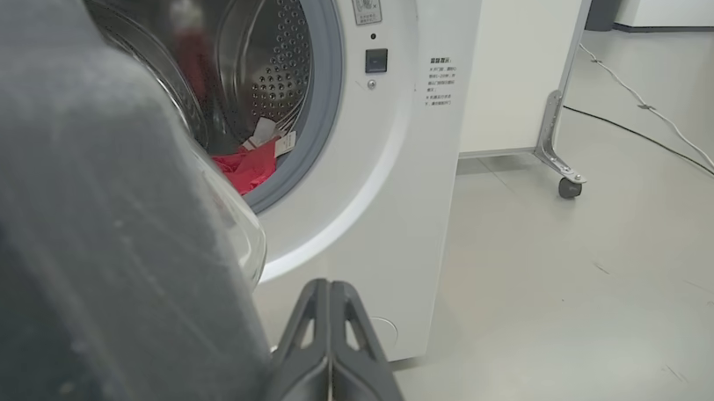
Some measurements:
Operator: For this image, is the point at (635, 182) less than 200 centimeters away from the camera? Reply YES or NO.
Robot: YES
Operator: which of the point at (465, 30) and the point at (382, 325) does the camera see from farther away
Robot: point at (382, 325)
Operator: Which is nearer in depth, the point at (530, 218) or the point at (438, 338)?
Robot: point at (438, 338)
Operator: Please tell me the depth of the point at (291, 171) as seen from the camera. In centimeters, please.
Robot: 43.2
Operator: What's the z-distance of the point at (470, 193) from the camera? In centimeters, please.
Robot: 109.8
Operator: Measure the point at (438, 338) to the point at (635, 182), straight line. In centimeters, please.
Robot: 79.4
